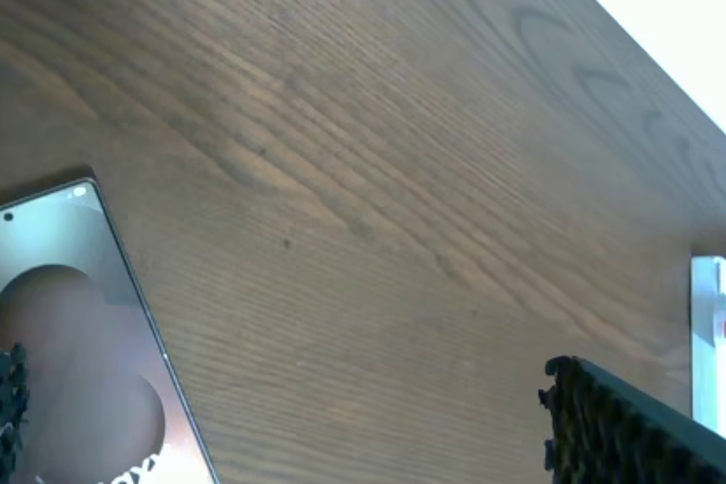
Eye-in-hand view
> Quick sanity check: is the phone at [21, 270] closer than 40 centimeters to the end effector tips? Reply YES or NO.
YES
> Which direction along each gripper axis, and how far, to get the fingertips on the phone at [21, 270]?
left by 11.4 centimeters, down by 6.1 centimeters, forward by 12.2 centimeters
